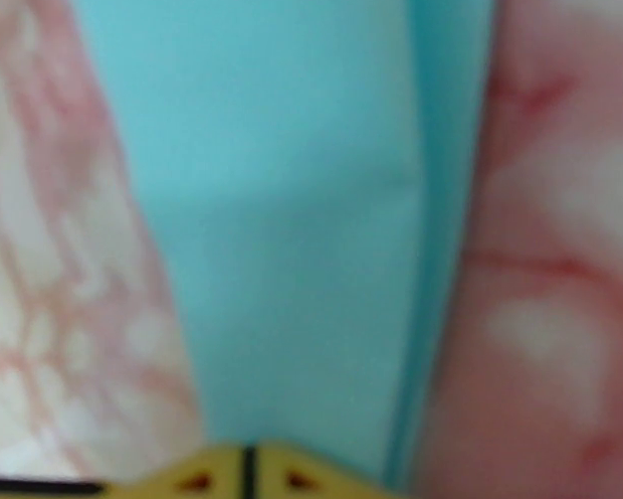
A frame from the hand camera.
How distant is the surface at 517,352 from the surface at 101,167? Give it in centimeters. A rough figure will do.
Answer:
9 centimeters.
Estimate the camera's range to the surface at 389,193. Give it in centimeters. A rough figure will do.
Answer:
8 centimeters.
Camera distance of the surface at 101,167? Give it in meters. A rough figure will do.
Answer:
0.12 meters.
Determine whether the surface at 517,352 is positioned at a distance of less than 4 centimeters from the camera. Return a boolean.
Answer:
False
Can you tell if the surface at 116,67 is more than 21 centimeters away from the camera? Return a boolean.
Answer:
False
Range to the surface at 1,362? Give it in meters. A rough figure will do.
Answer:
0.21 meters.
